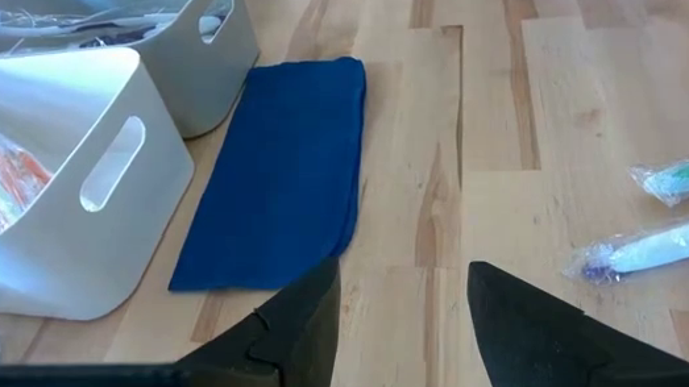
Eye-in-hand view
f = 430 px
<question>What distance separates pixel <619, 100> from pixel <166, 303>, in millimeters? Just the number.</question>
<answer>287</answer>
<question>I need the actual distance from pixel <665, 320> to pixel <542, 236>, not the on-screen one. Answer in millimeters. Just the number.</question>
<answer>61</answer>
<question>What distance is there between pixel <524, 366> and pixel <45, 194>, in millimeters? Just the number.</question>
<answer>192</answer>
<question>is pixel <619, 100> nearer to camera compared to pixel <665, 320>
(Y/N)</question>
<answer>N</answer>
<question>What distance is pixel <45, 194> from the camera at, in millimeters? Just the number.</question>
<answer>181</answer>
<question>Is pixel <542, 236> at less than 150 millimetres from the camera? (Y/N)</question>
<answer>N</answer>
